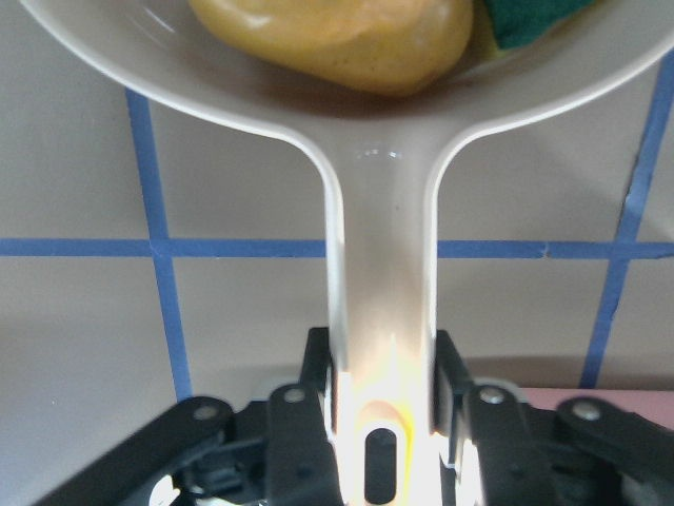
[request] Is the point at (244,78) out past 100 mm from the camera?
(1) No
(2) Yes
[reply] 2
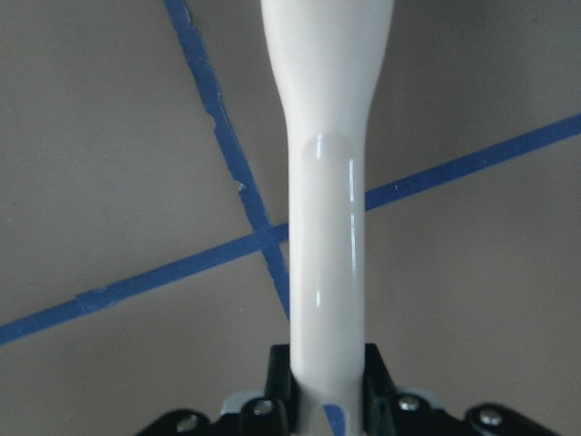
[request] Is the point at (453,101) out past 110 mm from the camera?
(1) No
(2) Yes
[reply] 2
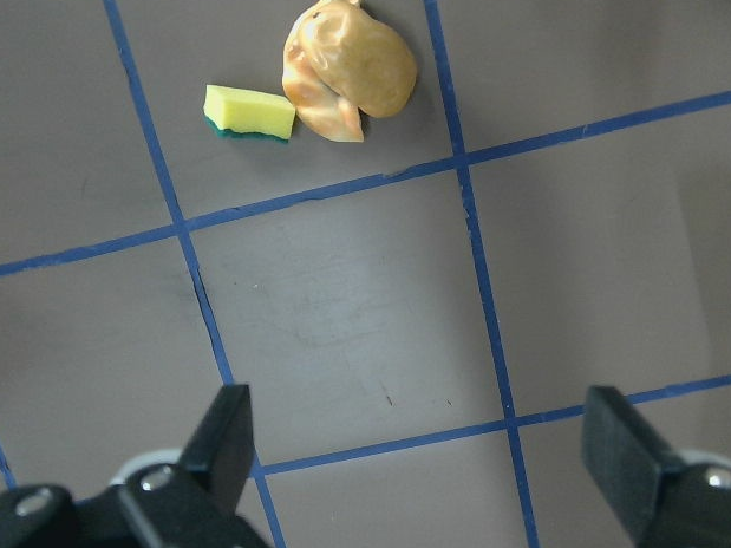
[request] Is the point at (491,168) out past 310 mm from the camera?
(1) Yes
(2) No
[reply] 1
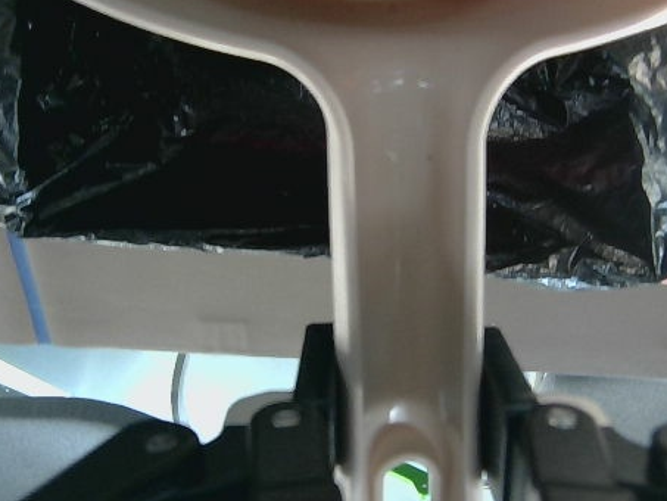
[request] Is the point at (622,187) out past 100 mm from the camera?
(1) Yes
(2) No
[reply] 1
